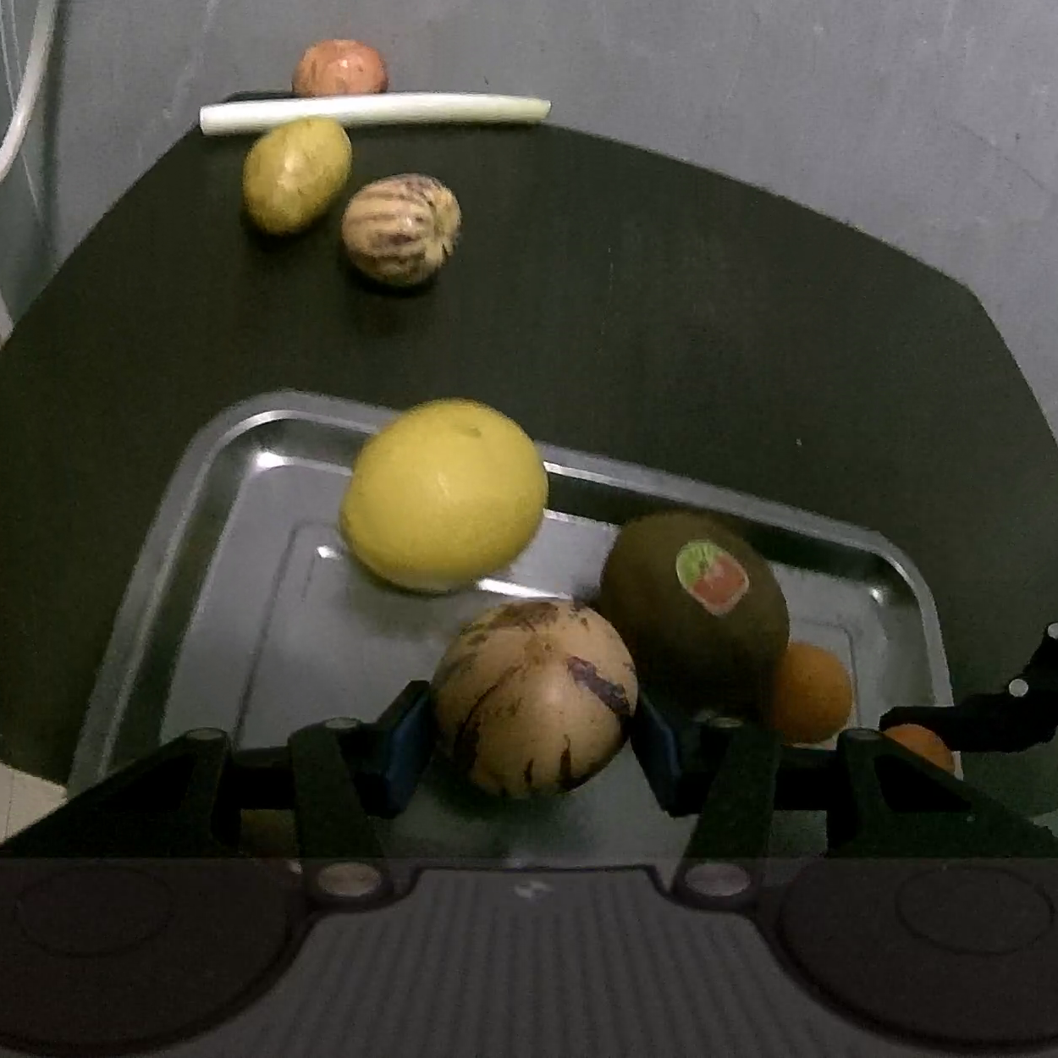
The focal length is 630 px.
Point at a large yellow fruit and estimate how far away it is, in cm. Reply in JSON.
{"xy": [442, 495], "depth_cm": 17.3}
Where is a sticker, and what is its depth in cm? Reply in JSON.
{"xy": [713, 579], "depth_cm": 18.2}
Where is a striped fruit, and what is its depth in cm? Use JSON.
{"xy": [401, 228], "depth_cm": 23.9}
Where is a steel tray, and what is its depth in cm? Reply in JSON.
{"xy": [188, 550], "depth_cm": 18.6}
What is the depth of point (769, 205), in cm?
42.2
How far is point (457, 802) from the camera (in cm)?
18.4
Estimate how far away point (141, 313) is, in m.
0.24
